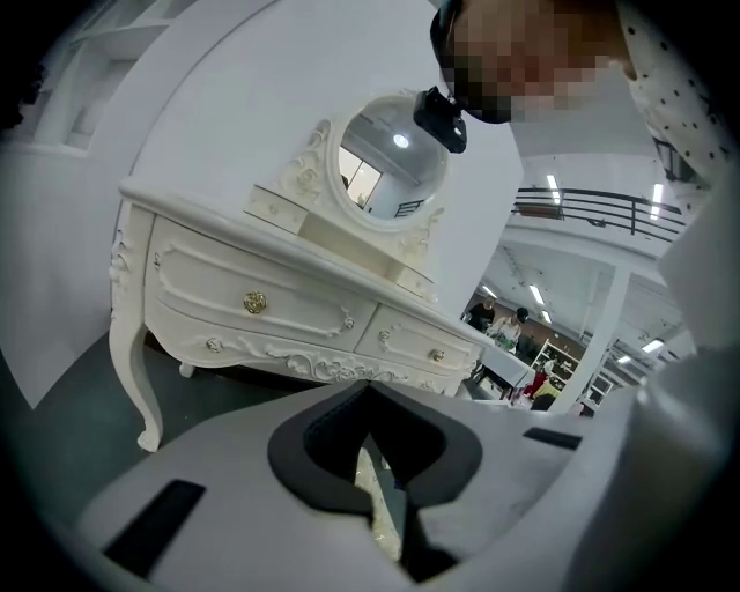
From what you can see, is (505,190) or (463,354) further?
(505,190)

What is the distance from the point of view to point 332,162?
50.1 centimetres

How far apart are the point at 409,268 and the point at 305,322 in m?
0.458

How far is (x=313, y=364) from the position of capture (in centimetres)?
31.0

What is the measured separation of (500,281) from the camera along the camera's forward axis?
4478 millimetres

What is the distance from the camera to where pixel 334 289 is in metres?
0.276

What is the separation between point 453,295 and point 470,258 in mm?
238

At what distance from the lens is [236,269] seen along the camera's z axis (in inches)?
7.72

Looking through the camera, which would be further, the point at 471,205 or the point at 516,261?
the point at 516,261

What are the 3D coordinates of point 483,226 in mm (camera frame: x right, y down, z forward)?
(689, -418, 897)

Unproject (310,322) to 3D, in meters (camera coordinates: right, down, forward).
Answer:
(-0.096, 0.043, 0.281)

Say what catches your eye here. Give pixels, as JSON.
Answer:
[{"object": "seat fabric", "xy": [378, 510]}, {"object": "round mirror", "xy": [392, 157]}]

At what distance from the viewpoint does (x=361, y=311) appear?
0.315 m

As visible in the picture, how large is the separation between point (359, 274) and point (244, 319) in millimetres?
187

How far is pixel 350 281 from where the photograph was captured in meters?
0.266

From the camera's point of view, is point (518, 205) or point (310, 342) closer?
point (310, 342)

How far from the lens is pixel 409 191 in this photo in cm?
68.6

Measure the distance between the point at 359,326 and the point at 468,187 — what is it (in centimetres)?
92.5
